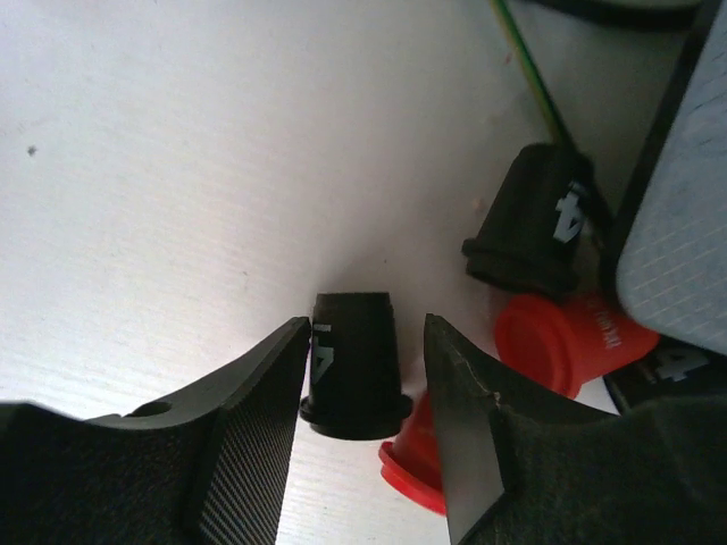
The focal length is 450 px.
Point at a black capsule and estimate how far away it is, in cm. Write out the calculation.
Pixel: (353, 369)
Edges: (356, 293), (356, 439)
Apparent size = 439 − 293 = 146 px
Physical size ≈ 4.3 cm
Distance from the camera = focal length × physical size / apparent size = 450 × 4.3 / 146 = 13.3 cm
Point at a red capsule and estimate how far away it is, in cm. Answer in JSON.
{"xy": [568, 338], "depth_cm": 12.9}
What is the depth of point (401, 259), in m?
0.153
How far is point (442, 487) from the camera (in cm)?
12.4
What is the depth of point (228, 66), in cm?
14.0
